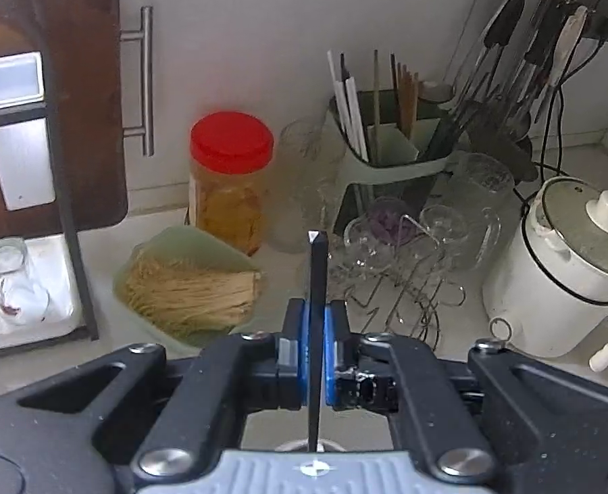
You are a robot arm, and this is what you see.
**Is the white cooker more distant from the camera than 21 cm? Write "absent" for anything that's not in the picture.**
Yes

